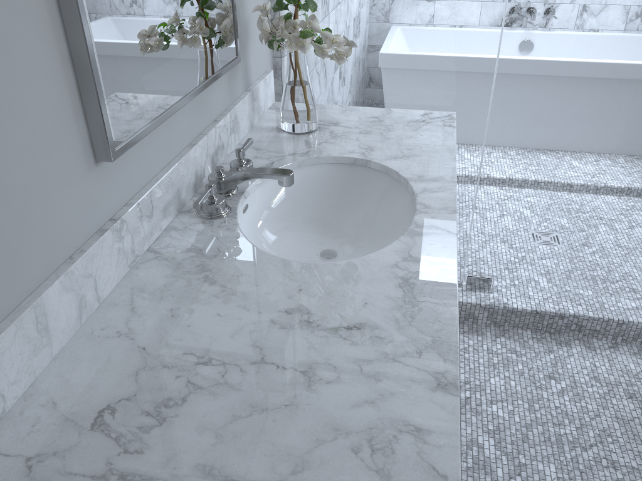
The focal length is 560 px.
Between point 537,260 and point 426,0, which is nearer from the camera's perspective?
point 537,260

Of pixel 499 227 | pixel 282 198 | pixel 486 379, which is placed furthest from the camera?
pixel 499 227

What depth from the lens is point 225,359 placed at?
33.9 inches

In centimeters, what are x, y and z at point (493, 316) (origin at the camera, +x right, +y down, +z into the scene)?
(69, 30, 222)

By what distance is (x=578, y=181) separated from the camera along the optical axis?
167 inches

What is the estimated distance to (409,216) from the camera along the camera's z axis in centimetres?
133

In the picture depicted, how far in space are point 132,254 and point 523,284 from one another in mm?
3172

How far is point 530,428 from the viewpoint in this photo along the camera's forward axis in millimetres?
1816

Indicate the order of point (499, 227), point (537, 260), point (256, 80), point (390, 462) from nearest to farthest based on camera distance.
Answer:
1. point (390, 462)
2. point (256, 80)
3. point (537, 260)
4. point (499, 227)

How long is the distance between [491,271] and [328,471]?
3348 mm

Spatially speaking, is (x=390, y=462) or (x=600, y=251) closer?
(x=390, y=462)

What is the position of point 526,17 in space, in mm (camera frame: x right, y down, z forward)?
(1920, -2078, 5184)

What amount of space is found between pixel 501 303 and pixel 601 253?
2.01m

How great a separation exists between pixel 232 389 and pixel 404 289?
0.37 metres

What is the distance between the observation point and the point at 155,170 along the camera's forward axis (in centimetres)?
117

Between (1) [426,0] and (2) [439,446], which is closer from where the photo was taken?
(2) [439,446]

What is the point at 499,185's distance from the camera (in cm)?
440

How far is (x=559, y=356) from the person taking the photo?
2100mm

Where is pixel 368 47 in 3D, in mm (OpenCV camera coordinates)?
(497, -2029, 5832)

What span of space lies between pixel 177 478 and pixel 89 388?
0.72 feet

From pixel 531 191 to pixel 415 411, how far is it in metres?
3.88

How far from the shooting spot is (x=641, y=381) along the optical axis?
1989 millimetres

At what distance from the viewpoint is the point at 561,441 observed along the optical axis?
5.82 feet
